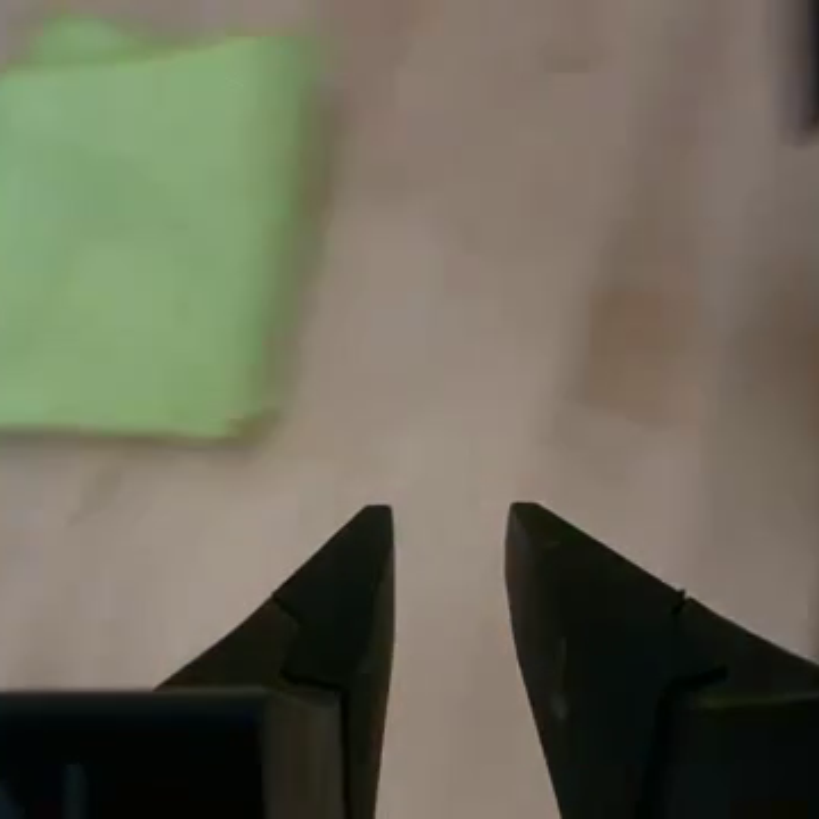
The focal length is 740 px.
[request] Left/right offset of the lime green towel at pixel (x=85, y=310) with respect to the end effector?
a. right 119 mm b. left 119 mm
[reply] b
[request] How far ahead of your fingertips is the lime green towel at pixel (x=85, y=310), counting only the way the gripper faces?
a. 174 mm b. 105 mm c. 471 mm d. 286 mm
[reply] a
